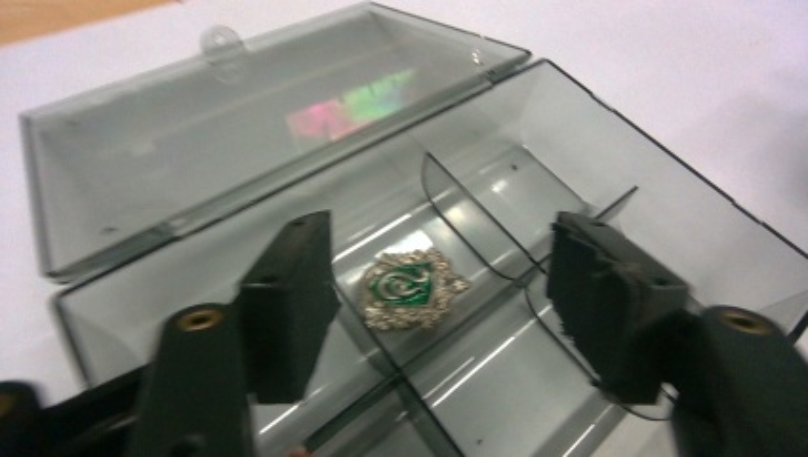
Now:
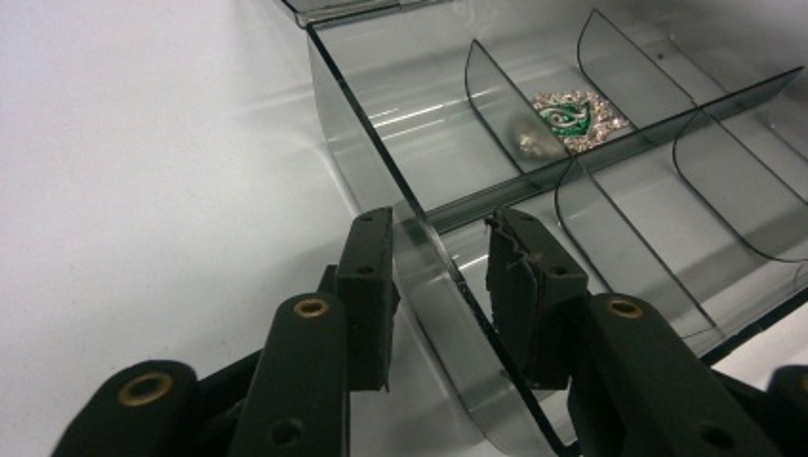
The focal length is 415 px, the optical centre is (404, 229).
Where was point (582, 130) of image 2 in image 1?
[425, 296]
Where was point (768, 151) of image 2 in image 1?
hidden
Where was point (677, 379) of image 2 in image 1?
on the gripper
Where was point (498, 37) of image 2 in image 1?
[342, 178]
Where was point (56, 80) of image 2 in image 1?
out of view
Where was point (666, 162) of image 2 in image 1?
[523, 305]
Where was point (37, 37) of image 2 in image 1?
out of view
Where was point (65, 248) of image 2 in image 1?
out of view
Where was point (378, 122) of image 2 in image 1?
hidden
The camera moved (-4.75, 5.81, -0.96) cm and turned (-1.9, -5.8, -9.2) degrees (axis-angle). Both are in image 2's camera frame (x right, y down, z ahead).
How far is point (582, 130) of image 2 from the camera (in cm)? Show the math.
In image 1: (425, 296)
Lens distortion: small
With the camera's turn undone = (425, 296) rotated by (1.9, 5.8, 9.2) degrees = (457, 288)
Disparity in y = 288 − 130 = 158 px
Pixels from centre = 288 − 229 = 59 px
Depth = (focal length × move down − pixels from centre × move ahead) ÷ disparity = (415 × 5.81 − 59 × (-0.96)) ÷ 158 = (2411.15 − (-56.64)) ÷ 158 = 2467.79 ÷ 158 = 15.6 cm
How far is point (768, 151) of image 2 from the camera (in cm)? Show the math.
In image 1: hidden, so can't triangulate
Estimated depth ≈ 17.3 cm
